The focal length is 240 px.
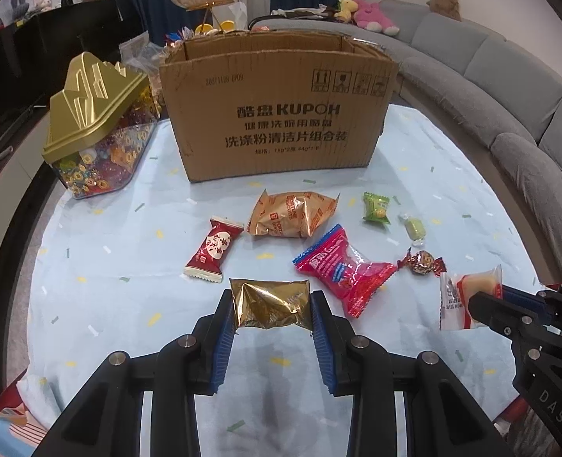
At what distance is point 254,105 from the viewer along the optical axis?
0.203 metres

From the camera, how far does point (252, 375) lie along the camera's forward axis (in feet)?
0.515

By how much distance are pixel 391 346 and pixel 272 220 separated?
15.2 centimetres

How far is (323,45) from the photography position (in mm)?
268

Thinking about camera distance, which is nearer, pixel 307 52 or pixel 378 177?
pixel 307 52

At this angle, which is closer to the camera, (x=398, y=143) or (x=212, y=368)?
(x=212, y=368)

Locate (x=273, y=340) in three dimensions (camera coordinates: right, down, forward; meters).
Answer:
(-0.006, 0.088, 0.174)

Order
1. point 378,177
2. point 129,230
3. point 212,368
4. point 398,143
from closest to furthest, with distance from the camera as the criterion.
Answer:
1. point 212,368
2. point 129,230
3. point 378,177
4. point 398,143

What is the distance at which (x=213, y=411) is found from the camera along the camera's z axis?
5.38 inches

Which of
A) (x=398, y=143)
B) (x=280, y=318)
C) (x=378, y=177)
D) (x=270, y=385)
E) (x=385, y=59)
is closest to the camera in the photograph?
(x=280, y=318)

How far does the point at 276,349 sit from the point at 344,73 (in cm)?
24.7

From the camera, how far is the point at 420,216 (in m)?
0.253

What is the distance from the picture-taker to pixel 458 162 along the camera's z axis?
32.3 centimetres

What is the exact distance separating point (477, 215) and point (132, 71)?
1.881 ft

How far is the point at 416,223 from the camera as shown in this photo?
0.771 feet

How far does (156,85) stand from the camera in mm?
460

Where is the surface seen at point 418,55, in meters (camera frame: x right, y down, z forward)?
(0.831, -1.043, 0.979)

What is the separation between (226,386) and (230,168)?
22.1 centimetres

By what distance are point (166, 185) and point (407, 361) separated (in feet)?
0.973

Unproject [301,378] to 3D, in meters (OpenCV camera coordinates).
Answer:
(0.017, 0.113, 0.157)

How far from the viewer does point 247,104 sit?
201 millimetres

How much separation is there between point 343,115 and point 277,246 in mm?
152
